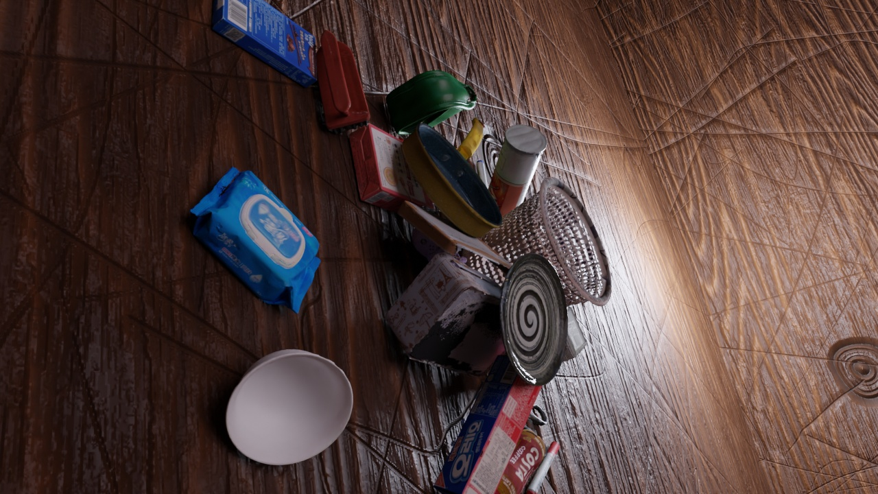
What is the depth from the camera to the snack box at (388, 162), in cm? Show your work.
Edges: (349, 134), (433, 207)
Real size across the line of sight ≈ 16.9 cm
Size in the image = √((433 − 349)² + (207 − 134)²) = 111 px
Focal length ≈ 630 px
Distance from the camera = focal length × real size / size in the image = 630 × 16.9 / 111 = 95.9 cm
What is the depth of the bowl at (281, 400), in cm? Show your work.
Edges: (226, 407), (353, 407)
Real size across the line of sight ≈ 12.4 cm
Size in the image = 353 − 226 = 127 px
Distance from the camera = focal length × real size / size in the image = 630 × 12.4 / 127 = 61.5 cm
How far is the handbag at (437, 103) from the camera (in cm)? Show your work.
Edges: (390, 124), (471, 88)
Real size across the line of sight ≈ 14.8 cm
Size in the image = √((471 − 390)² + (124 − 88)²) = 89 px
Distance from the camera = focal length × real size / size in the image = 630 × 14.8 / 89 = 104.8 cm
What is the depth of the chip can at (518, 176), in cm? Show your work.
Edges: (531, 126), (502, 215)
Real size across the line of sight ≈ 16.5 cm
Size in the image = √((531 − 502)² + (215 − 126)²) = 94 px
Distance from the camera = focal length × real size / size in the image = 630 × 16.5 / 94 = 110.6 cm
